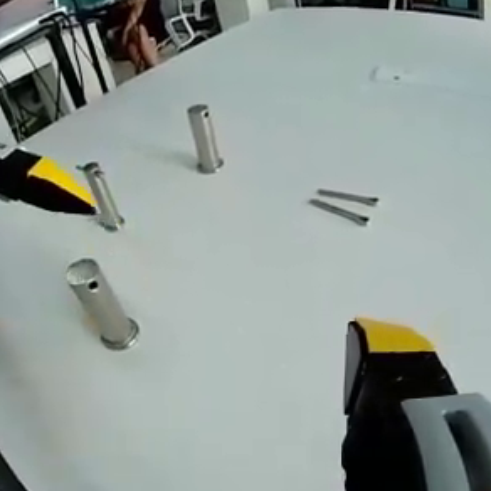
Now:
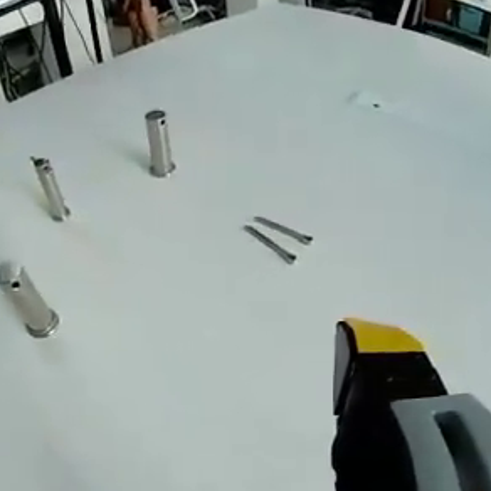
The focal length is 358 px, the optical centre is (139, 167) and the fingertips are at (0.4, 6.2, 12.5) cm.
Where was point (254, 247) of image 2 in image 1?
[323, 218]
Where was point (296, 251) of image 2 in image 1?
[367, 213]
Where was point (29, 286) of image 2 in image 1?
[106, 288]
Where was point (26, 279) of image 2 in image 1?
[102, 279]
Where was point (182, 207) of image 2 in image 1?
[238, 197]
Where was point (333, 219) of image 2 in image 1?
[390, 180]
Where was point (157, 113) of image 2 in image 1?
[199, 107]
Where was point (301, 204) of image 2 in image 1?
[356, 172]
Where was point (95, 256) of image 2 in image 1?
[161, 257]
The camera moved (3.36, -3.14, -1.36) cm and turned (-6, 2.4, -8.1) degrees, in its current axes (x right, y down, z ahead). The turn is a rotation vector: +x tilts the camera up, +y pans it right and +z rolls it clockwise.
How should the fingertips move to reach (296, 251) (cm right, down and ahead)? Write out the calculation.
In image 1: (367, 213)
Lens distortion: too large to triangulate
Estimated depth ≈ 25.4 cm
Right of the camera ≈ 12.2 cm
Down from the camera ≈ 6.5 cm
From the fingertips = (right, down, depth) - fingertips = (12.2, 6.5, 25.4) - (0.4, 6.2, 12.5) = (11.8, 0.3, 12.9) cm
If I closed now, would that point be between the fingertips? no
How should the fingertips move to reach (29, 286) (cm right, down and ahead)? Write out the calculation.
In image 1: (106, 288)
Lens distortion: too large to triangulate
Estimated depth ≈ 20.2 cm
Right of the camera ≈ -6.7 cm
Down from the camera ≈ 7.2 cm
From the fingertips = (right, down, depth) - fingertips = (-6.7, 7.2, 20.2) - (0.4, 6.2, 12.5) = (-7.1, 1.0, 7.7) cm
If I closed now, would that point be between the fingertips? no
